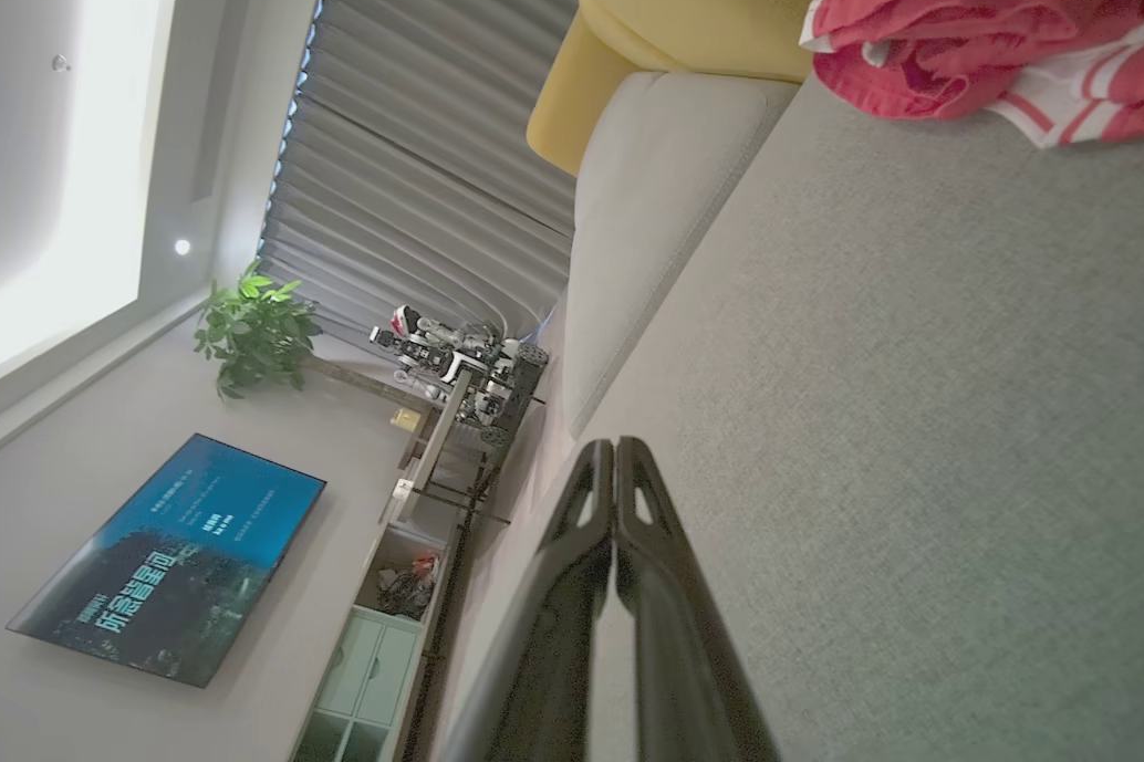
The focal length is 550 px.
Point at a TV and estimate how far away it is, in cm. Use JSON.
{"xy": [146, 599], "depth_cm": 213.5}
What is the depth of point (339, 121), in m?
3.487
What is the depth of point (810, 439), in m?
0.234
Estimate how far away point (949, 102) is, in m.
0.213
